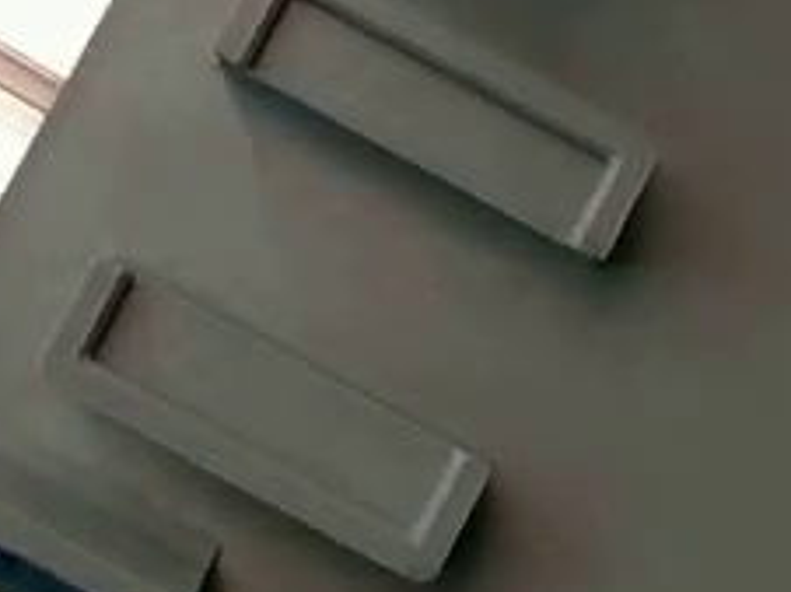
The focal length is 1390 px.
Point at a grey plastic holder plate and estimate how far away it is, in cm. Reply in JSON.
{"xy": [376, 68], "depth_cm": 18.3}
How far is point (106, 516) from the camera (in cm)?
18.2
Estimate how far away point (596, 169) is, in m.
0.18
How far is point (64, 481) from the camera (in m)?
0.19
